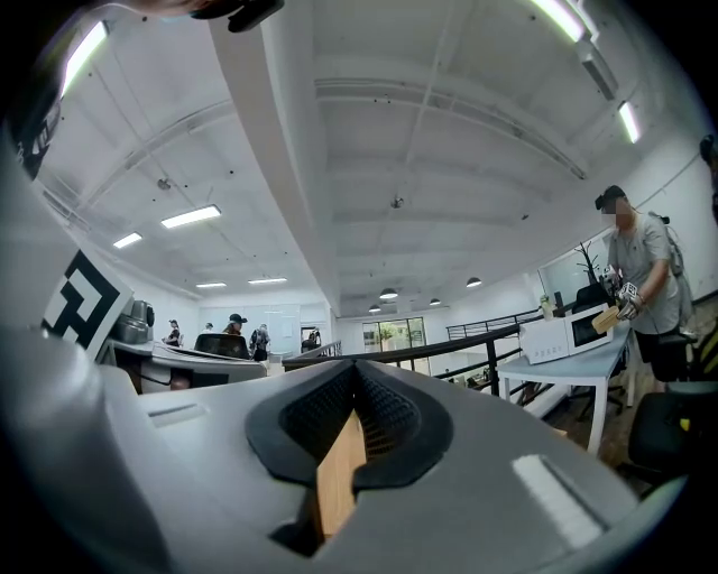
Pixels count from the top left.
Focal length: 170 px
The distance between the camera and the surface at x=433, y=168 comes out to two hundred fifty-seven centimetres.
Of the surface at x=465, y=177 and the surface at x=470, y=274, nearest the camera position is the surface at x=465, y=177.
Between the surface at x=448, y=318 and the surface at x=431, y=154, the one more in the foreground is the surface at x=431, y=154.
